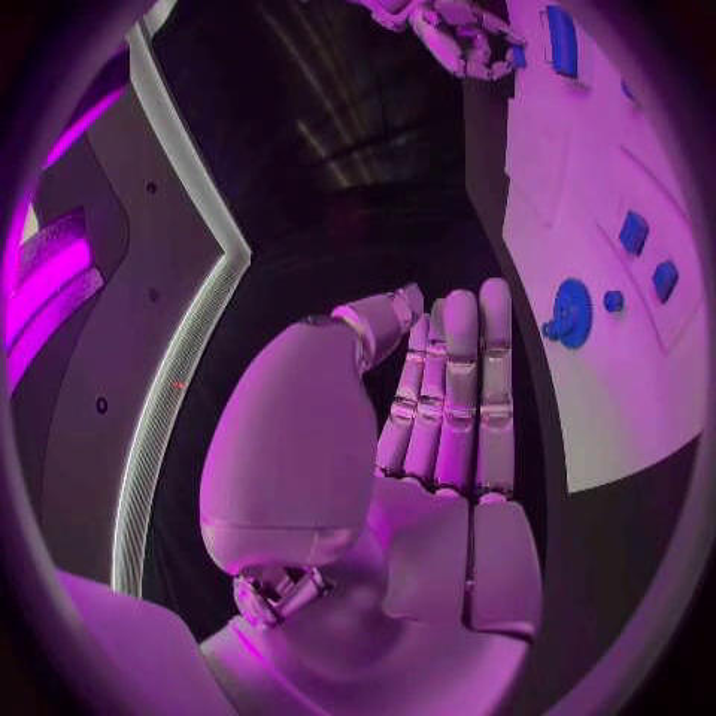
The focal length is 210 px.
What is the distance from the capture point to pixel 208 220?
1176 mm

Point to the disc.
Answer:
[575, 309]

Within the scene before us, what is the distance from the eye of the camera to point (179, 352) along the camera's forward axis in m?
0.96

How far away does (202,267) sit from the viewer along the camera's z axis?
1135 mm
